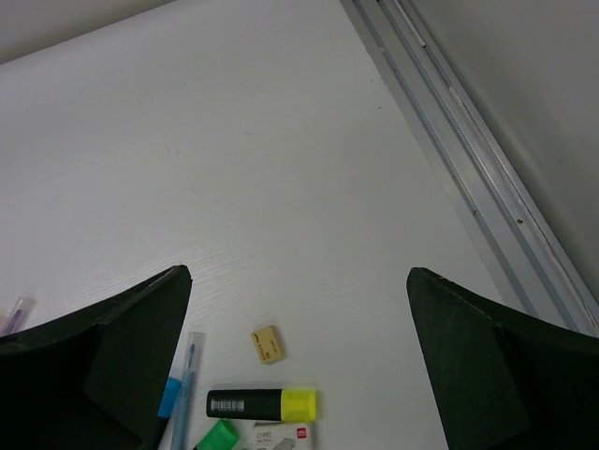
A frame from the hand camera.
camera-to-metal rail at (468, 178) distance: 16.6 in.
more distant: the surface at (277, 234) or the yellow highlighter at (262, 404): The surface at (277, 234).
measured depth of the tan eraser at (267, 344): 14.1 in.
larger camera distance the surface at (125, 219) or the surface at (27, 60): The surface at (27, 60).
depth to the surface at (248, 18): 19.4 in.
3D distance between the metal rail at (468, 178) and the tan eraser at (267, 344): 11.4 in.
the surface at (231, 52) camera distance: 18.8 in.
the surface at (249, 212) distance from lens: 16.2 in.
